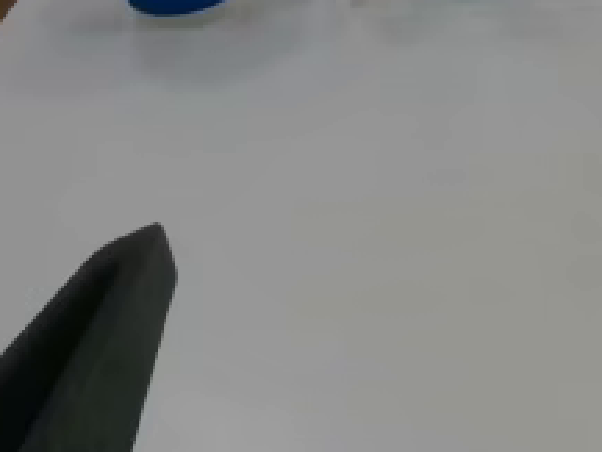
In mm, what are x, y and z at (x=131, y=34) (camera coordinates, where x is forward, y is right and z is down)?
(512, -87, -102)

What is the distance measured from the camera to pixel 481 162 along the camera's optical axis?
382mm

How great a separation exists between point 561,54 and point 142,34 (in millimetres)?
224

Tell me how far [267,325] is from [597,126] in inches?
6.99

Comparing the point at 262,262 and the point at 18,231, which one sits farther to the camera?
the point at 18,231

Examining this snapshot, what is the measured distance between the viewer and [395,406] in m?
0.29

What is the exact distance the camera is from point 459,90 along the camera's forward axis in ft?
1.41

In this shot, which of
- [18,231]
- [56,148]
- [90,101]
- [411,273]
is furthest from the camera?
[90,101]

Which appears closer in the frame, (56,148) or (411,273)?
(411,273)

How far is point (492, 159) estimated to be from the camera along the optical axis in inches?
15.07

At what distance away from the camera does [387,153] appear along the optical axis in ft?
1.30

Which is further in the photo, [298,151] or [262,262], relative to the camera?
[298,151]

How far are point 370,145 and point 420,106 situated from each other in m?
0.04

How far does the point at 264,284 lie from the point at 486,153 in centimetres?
11.6

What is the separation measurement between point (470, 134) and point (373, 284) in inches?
4.05

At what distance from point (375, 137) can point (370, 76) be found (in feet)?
0.18

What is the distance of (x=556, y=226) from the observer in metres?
0.34

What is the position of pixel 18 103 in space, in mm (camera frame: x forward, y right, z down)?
(470, -134, -58)

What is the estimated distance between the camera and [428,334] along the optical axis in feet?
1.01

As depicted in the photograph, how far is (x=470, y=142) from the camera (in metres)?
0.39

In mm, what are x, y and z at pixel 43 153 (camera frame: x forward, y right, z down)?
(433, -113, -32)

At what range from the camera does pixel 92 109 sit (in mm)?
457

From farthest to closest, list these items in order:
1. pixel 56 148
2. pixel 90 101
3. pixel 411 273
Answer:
pixel 90 101 → pixel 56 148 → pixel 411 273
